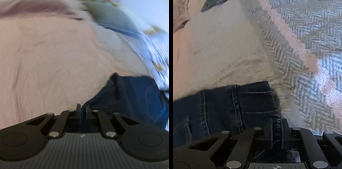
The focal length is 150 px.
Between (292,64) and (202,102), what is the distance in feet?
0.470

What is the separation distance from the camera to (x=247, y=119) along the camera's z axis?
0.172 metres

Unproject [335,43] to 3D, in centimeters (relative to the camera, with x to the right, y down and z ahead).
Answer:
(11.8, -6.4, 19.4)

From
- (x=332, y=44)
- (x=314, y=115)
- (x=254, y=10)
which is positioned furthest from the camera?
(x=254, y=10)

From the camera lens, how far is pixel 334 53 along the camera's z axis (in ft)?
0.610

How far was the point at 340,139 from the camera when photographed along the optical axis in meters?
0.074

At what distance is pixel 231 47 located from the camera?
0.283m

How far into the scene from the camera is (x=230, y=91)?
0.198 metres

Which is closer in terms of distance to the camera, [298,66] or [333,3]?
[298,66]

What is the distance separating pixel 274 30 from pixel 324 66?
125mm

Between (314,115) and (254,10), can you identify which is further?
(254,10)

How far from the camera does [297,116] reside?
0.161 metres

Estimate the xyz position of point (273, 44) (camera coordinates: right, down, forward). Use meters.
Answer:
(0.026, -0.067, 0.239)

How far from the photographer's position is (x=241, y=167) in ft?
0.182

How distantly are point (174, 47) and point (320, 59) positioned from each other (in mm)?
453

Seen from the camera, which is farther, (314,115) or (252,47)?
(252,47)

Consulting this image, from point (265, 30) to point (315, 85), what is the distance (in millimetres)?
157

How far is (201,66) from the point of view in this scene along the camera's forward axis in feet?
0.955

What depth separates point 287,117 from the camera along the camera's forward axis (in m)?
0.164

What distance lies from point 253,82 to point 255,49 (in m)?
0.071

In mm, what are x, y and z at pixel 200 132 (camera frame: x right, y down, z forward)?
(-81, 66, 184)

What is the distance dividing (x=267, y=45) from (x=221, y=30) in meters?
0.164

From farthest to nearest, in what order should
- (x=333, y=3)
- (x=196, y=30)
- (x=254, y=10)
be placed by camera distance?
1. (x=196, y=30)
2. (x=254, y=10)
3. (x=333, y=3)
